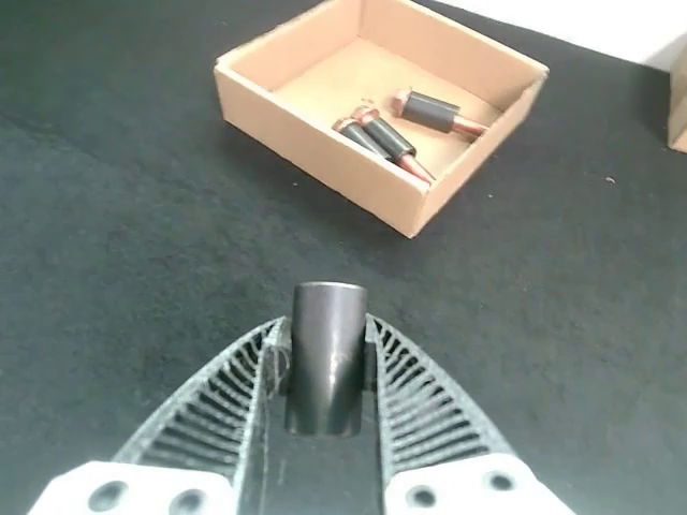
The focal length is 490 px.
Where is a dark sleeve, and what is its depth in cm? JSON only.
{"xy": [324, 366], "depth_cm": 12.1}
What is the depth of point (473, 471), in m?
0.08
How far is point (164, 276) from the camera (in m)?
0.27
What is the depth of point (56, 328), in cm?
24.6
